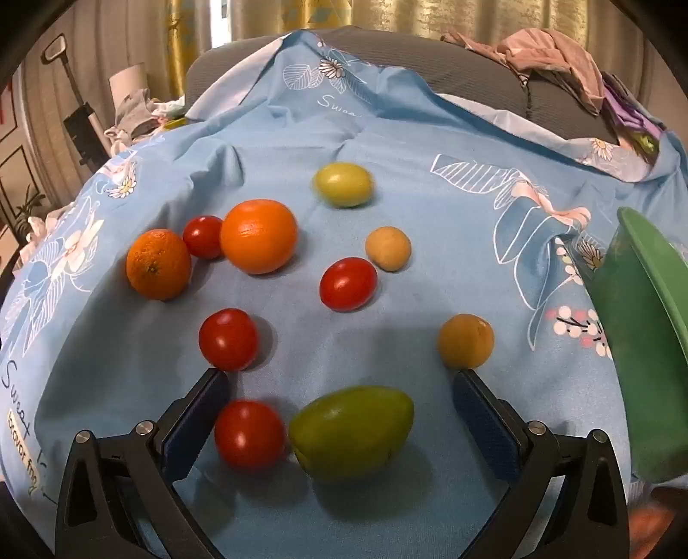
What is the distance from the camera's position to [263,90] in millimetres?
382

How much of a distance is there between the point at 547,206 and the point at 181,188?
0.34m

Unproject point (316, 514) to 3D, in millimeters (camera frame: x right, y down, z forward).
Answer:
(-10, 83, 75)

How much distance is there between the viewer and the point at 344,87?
384mm

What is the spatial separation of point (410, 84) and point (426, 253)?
38.9 cm

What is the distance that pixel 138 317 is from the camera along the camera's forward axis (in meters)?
0.13

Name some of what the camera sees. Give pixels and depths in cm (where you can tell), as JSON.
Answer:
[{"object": "green bowl", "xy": [645, 344]}, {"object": "blue floral cloth", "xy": [387, 108], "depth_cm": 38.4}, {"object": "red tomato", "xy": [203, 237], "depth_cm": 14.4}, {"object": "green tomato", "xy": [351, 432], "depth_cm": 7.4}]

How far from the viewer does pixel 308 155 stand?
215 mm

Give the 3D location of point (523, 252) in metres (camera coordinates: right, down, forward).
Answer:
(0.132, -0.031, 0.160)

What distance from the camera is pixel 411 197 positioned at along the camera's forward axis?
203 millimetres

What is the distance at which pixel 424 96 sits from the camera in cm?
35.9

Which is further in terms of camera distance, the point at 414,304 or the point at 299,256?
the point at 299,256

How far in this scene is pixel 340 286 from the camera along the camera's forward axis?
12.6cm

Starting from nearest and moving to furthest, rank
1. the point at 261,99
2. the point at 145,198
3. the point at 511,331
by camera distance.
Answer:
1. the point at 511,331
2. the point at 145,198
3. the point at 261,99

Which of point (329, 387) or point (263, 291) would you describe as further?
point (263, 291)

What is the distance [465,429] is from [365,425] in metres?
0.05

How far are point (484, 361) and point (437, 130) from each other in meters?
0.41

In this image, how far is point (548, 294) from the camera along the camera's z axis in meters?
0.12
